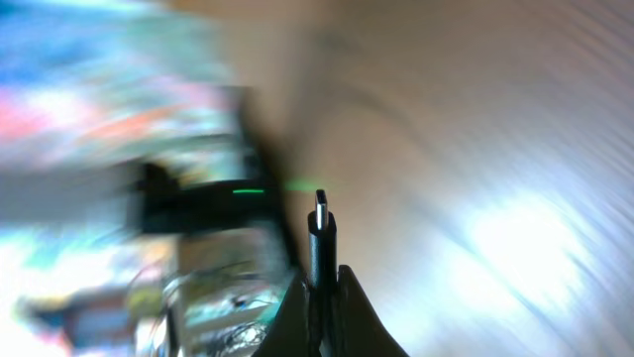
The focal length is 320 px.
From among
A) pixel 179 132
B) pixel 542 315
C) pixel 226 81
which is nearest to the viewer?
pixel 542 315

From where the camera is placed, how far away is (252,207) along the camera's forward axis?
1.277ft

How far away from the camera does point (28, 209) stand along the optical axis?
0.28 meters

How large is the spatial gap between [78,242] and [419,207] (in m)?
0.30

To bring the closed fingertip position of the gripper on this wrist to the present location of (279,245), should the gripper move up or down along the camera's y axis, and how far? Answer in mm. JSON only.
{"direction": "down", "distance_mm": 45}

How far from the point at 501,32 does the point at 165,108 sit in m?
0.96

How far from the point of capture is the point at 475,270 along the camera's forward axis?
175 millimetres

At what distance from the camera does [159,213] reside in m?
0.34

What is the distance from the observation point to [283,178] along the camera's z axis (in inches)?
14.90

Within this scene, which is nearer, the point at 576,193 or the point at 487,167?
the point at 576,193

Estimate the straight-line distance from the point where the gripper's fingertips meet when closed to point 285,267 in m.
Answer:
0.28

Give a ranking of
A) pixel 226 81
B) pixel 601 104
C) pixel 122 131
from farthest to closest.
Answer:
pixel 122 131 > pixel 226 81 > pixel 601 104

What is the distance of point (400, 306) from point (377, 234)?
5.3cm

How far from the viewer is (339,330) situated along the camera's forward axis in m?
0.06

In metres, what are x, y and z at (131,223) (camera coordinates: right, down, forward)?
(-0.182, 0.046, 0.318)

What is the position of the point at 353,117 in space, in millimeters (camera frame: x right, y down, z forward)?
(31, -47, 254)

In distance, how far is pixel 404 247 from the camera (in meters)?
0.22

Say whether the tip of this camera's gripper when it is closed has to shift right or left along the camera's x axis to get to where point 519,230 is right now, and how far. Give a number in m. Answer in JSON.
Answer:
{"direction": "right", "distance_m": 0.098}

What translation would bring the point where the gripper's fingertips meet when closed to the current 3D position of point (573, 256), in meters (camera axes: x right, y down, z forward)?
(0.110, -0.001, 0.040)

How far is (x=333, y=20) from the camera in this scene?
267 mm

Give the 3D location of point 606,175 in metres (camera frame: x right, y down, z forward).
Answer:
(0.113, -0.001, 0.122)

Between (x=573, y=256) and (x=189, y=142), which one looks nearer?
(x=573, y=256)

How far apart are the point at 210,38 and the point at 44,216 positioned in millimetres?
441

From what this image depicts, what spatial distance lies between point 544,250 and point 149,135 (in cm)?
106.4

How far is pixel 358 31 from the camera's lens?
0.24m

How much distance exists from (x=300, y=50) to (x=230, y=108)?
0.674 feet

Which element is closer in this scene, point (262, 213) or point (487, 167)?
point (487, 167)
